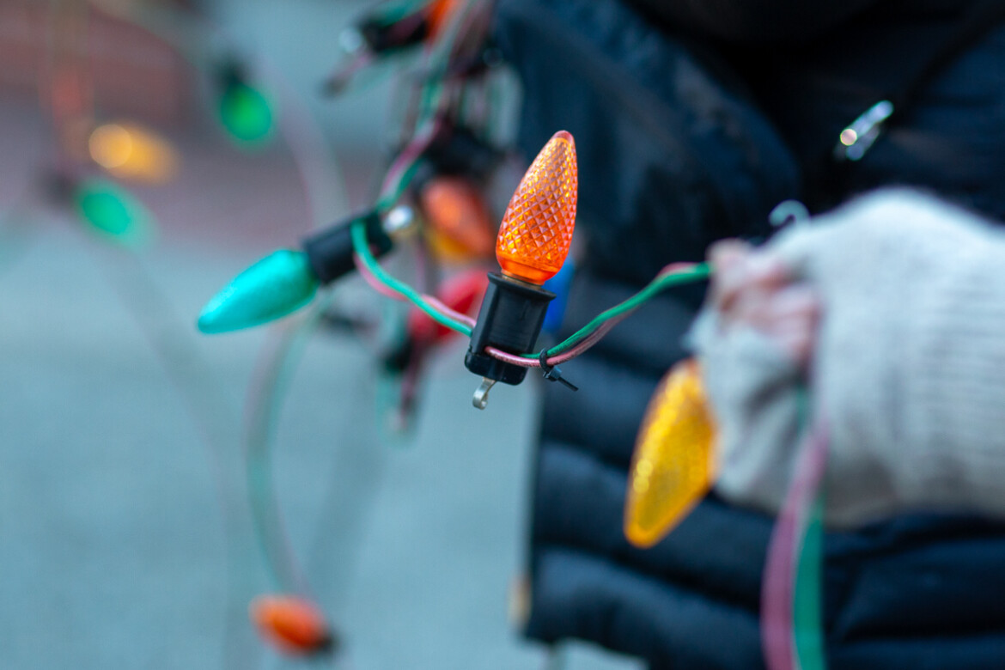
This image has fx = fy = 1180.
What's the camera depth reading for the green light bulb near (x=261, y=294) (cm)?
46.6 cm.
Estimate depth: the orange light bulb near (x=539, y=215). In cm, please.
41.4 cm.
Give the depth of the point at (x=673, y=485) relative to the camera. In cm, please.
69.0 cm.
